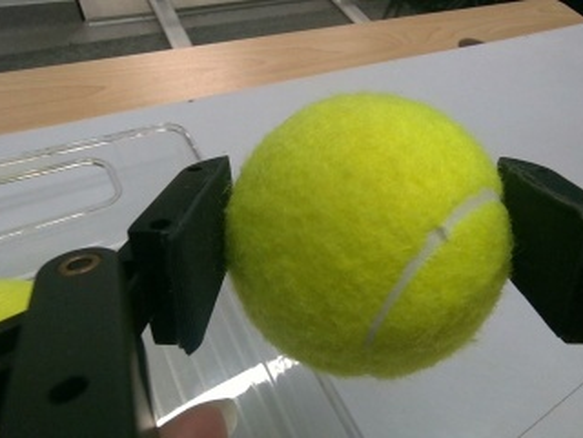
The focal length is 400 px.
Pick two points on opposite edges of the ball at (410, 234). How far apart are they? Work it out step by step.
True size ≈ 6.8 cm
Endpoints: (226, 234), (511, 234)
Size in the image = 511 - 226 = 285 px
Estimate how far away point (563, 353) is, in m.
0.231
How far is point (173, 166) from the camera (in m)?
0.261
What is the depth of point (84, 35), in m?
1.427
